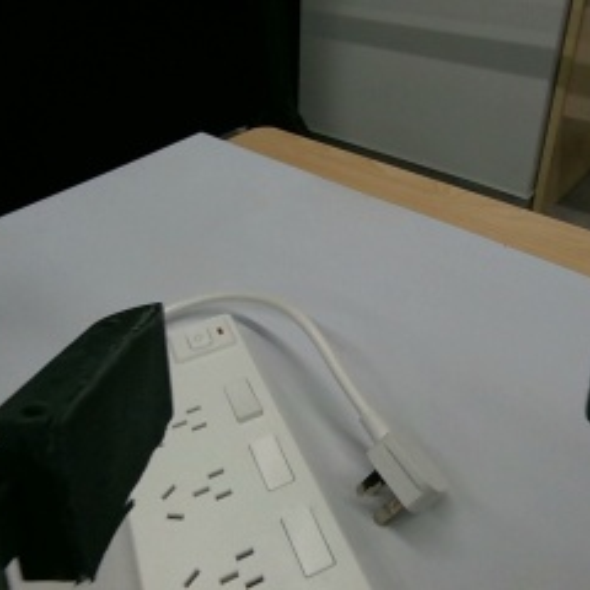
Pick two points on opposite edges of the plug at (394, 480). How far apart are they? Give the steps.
Physical size ≈ 3.5 cm
Endpoints: (370, 449), (419, 510)
Size in pixels = √((419 − 370)² + (510 − 449)²) = 78 px
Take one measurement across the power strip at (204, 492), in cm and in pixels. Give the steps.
Physical size ≈ 8.3 cm
Endpoints: (131, 531), (295, 446)
Size in pixels = √((295 − 131)² + (531 − 446)²) = 185 px
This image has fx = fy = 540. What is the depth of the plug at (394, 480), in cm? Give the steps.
Depth = focal length × physical size ÷ size in pixels = 540 × 3.5 ÷ 78 = 24.2 cm
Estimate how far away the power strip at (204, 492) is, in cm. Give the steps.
Depth = focal length × physical size ÷ size in pixels = 540 × 8.3 ÷ 185 = 24.2 cm
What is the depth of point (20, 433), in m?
0.061
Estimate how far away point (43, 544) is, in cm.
6.5
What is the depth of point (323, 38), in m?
1.594
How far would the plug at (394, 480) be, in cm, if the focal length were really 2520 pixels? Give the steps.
Depth = focal length × physical size ÷ size in pixels = 2520 × 3.5 ÷ 78 = 113.1 cm
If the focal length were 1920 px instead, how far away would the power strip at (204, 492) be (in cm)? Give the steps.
Depth = focal length × physical size ÷ size in pixels = 1920 × 8.3 ÷ 185 = 86.1 cm
